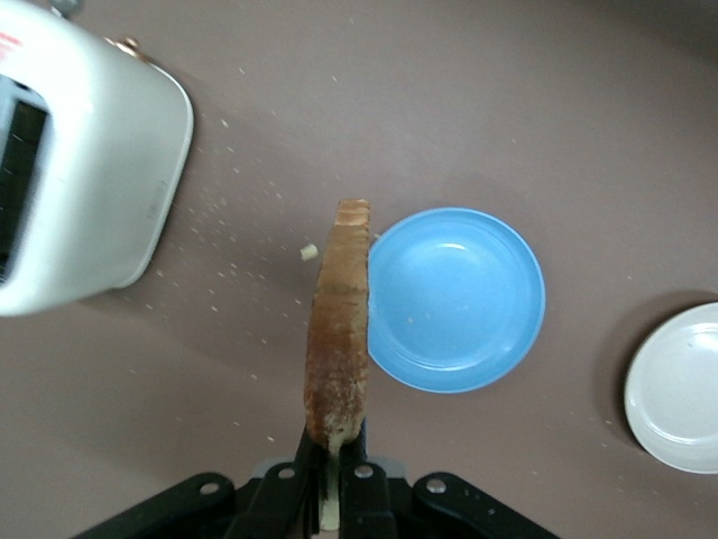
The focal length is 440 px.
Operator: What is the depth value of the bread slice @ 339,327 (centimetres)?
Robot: The camera is 13.8 cm from the bread slice @ 339,327.
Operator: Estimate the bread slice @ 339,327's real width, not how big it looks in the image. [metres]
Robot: Just about 0.019 m.
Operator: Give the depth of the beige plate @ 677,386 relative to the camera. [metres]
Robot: That's 0.487 m.
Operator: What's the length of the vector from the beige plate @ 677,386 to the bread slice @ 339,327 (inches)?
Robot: Around 20.3 in.
